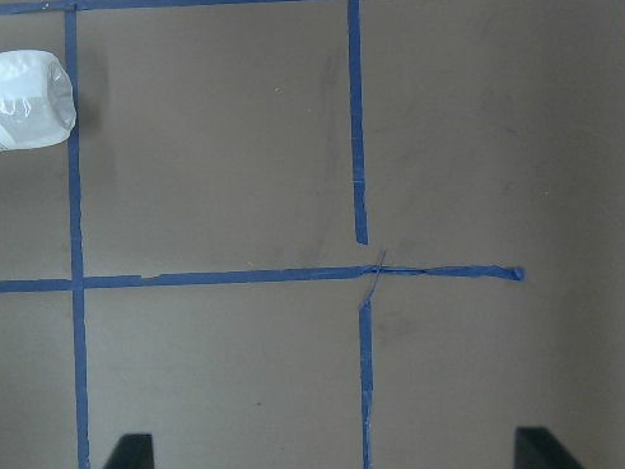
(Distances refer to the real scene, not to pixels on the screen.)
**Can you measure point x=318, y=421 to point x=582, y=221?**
11.2 in.

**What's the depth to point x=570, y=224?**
20.3 in.

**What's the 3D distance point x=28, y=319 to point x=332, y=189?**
11.3 in.

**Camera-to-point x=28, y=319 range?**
19.8 in.

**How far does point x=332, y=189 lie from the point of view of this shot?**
20.0 in.

